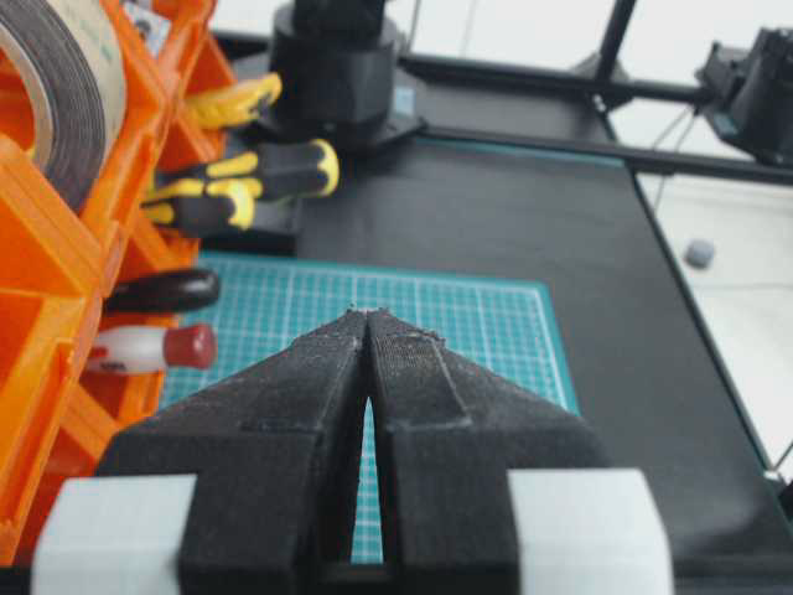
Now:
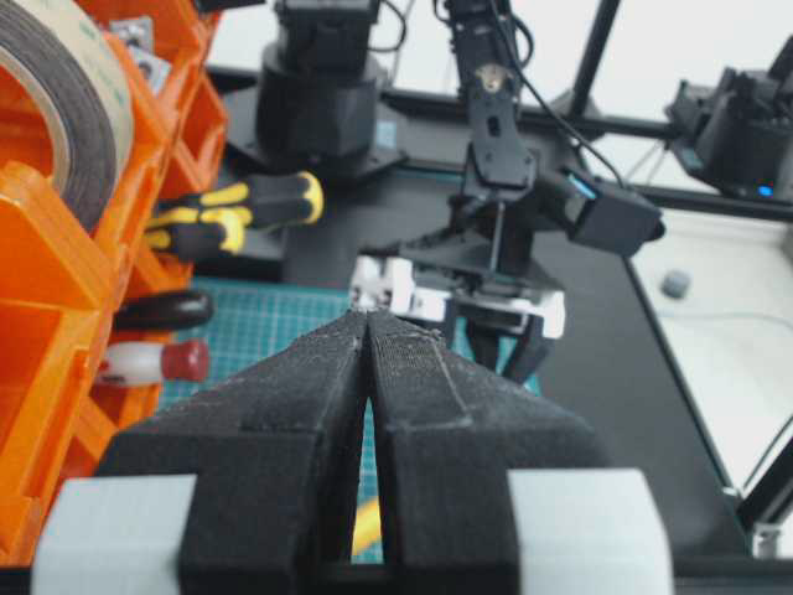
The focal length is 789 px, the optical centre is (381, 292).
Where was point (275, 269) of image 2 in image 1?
[289, 243]
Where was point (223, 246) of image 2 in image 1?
[232, 220]
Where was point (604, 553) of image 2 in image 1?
on the gripper
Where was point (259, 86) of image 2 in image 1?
[270, 50]
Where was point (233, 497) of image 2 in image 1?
on the gripper
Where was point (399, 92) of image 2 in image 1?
[417, 57]
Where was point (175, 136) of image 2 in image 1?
[175, 101]
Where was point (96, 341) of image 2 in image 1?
[82, 332]
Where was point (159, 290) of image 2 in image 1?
[161, 269]
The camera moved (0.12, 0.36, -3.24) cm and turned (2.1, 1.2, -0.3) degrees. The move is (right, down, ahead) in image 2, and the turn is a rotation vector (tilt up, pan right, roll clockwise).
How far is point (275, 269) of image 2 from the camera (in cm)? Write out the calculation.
Same point in image 1: (289, 243)
Lens distortion: small
Without the rotation = (289, 243) rotated by (-2.1, -1.2, 0.3) degrees = (273, 271)
Shift in x = 273 - 275 = -2 px, too small to triangulate
Depth by eye: about 62.1 cm
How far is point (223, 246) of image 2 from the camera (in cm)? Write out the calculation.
Same point in image 1: (232, 220)
Lens distortion: small
Without the rotation = (232, 220) rotated by (-2.1, -1.2, 0.3) degrees = (216, 248)
Shift in x = 216 - 223 = -7 px, too small to triangulate
Depth by eye: about 43.9 cm
